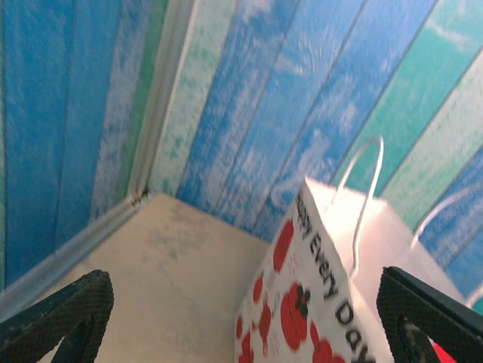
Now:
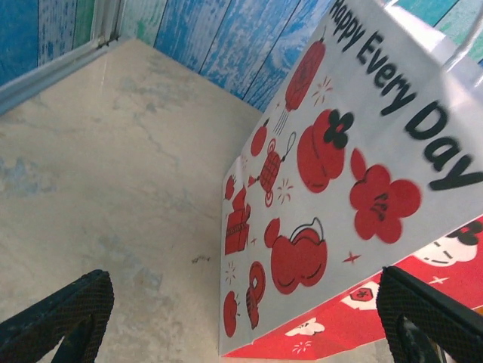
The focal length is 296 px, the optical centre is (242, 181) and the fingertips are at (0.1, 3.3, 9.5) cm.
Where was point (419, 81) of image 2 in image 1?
[339, 280]
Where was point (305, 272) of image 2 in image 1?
out of view
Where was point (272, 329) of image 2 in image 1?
out of view
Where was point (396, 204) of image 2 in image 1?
out of view
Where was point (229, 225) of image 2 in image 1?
out of view
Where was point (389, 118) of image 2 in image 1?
[327, 303]
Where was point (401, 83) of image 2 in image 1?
[331, 278]
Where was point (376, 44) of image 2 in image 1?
[318, 241]
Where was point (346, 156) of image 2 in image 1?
[307, 326]
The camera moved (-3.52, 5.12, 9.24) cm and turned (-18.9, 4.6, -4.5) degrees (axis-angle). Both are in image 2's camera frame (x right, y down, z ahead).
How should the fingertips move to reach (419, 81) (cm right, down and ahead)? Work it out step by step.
In image 1: (339, 280)
Lens distortion: small
With the camera's turn undone = (339, 280) rotated by (18.9, -4.6, 4.5) degrees = (305, 184)
Disparity in x = 305 − 419 = -114 px
Pixels from centre = 305 − 242 = 63 px
Depth = (focal length × move right − pixels from centre × move ahead) ÷ disparity = (296 × (-3.52) − 63 × 9.24) ÷ (-114) = (-1041.92 − 582.12) ÷ (-114) = -1624.04 ÷ (-114) = 14.2 cm
Right of the camera = (x − centre x) × depth ÷ focal length = (419 − 242) × 14.2 ÷ 296 = 8.5 cm
Down from the camera = (y − centre y) × depth ÷ focal length = (81 − 181) × 14.2 ÷ 296 = -4.8 cm
From the fingertips = (right, down, depth) − fingertips = (8.5, -4.8, 14.2) − (0.1, 3.3, 9.5) = (8.4, -8.1, 4.7) cm
Between the fingers? no
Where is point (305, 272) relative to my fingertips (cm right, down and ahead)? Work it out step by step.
In image 1: out of view, so can't triangulate
Estimated depth ≈ 19.0 cm
Right of the camera = (x − centre x) × depth ÷ focal length = (305 − 242) × 19.0 ÷ 296 = 4.0 cm
Down from the camera = (y − centre y) × depth ÷ focal length = (272 − 181) × 19.0 ÷ 296 = 5.8 cm
From the fingertips = (right, down, depth) − fingertips = (4.0, 5.8, 19.0) − (0.1, 3.3, 9.5) = (3.9, 2.5, 9.5) cm
Between the fingers? no
